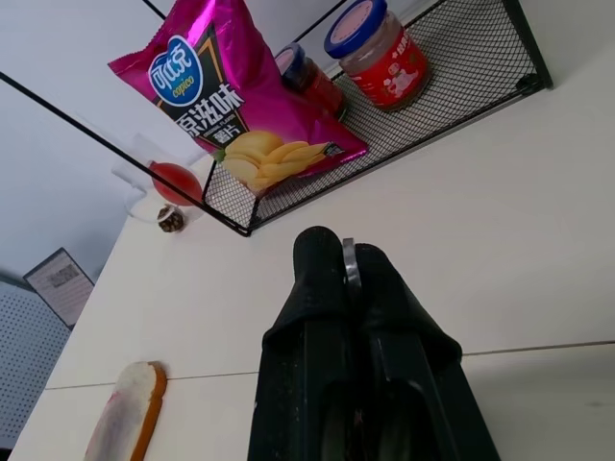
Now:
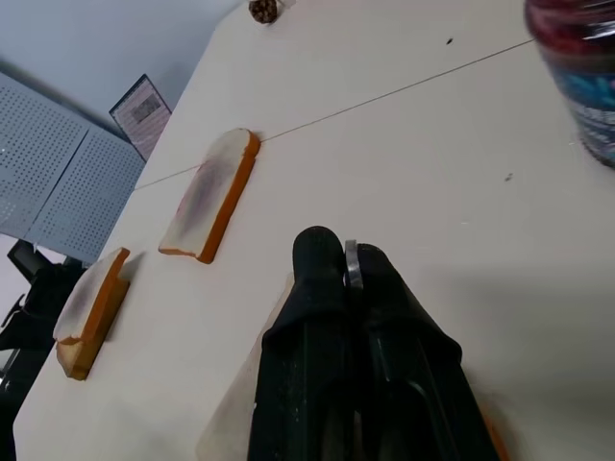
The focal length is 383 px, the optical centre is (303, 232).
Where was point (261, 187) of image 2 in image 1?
[166, 441]
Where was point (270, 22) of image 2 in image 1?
[176, 231]
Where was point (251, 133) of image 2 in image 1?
[157, 371]
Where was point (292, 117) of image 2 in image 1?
[193, 361]
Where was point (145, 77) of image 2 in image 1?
[62, 250]
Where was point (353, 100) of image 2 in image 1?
[239, 364]
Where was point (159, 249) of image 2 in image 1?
out of view
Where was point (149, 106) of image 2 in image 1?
[67, 274]
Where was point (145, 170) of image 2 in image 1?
[59, 365]
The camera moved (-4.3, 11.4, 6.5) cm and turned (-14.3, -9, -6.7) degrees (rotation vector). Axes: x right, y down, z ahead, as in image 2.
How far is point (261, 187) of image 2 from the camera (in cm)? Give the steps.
In image 1: (166, 441)
Lens distortion: small
With the camera's turn undone = (166, 441) rotated by (14.3, 9, 6.7) degrees = (225, 312)
Parallax in y = 312 - 187 = 125 px
Pixels from centre = 312 - 232 = 80 px
Depth = (focal length × move down - pixels from centre × move ahead) / parallax = (383 × 11.4 - 80 × 6.5) / 125 = (4366.2 - 520) / 125 = 3846.2 / 125 = 30.8 cm
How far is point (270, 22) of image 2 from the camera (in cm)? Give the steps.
In image 1: (176, 231)
Lens distortion: small
With the camera's turn undone = (176, 231) rotated by (14.3, 9, 6.7) degrees = (243, 124)
Parallax in y = 124 - 22 = 102 px
Pixels from centre = 124 - 232 = -108 px
Depth = (focal length × move down - pixels from centre × move ahead) / parallax = (383 × 11.4 - (-108) × 6.5) / 102 = (4366.2 - (-702)) / 102 = 5068.2 / 102 = 49.7 cm
